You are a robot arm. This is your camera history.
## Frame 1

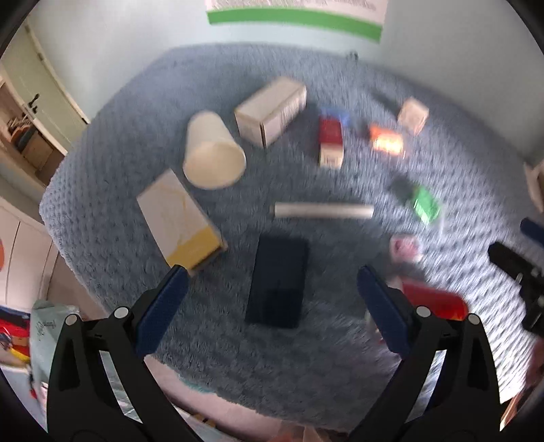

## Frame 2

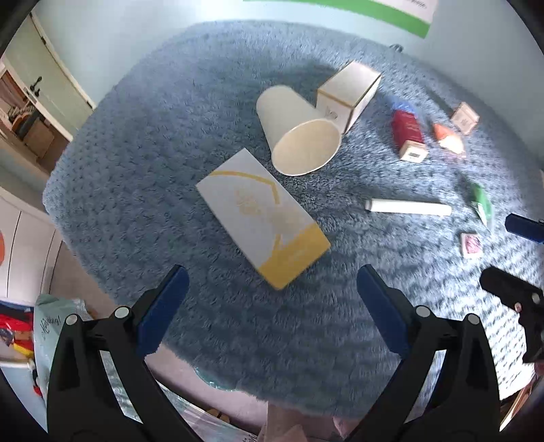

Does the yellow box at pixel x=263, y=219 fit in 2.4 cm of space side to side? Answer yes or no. no
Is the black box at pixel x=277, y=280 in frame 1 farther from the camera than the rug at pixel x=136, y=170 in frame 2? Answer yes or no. no
